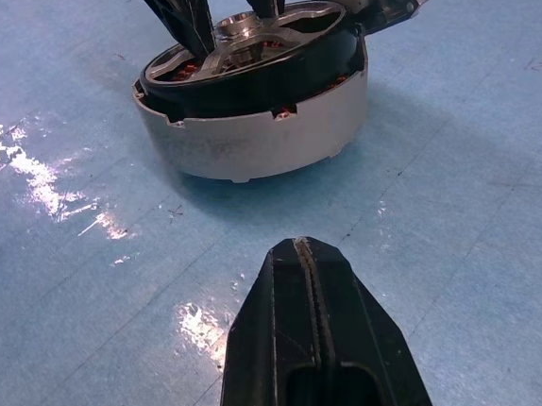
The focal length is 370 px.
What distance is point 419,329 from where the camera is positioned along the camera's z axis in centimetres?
12.6

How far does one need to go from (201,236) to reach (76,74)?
14.6 cm

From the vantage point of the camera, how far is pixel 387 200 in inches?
6.11

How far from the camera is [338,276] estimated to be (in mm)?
77

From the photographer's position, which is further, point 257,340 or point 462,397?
point 462,397

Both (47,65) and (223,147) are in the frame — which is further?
(47,65)

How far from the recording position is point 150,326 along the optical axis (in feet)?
0.428

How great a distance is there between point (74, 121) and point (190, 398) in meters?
0.156

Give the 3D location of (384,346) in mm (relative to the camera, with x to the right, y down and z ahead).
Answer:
(19, 25, 63)

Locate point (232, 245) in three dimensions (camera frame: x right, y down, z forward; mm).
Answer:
(-15, 17, 149)

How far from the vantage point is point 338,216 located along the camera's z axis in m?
0.152

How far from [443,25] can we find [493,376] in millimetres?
193

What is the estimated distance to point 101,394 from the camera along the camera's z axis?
117 mm

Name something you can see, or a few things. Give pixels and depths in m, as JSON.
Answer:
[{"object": "motor housing", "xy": [260, 139], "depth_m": 0.132}]

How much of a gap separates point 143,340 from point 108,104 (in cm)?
13.7

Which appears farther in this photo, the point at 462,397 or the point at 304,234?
the point at 304,234

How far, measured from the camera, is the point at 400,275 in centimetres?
13.6

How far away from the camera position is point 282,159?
13.7cm
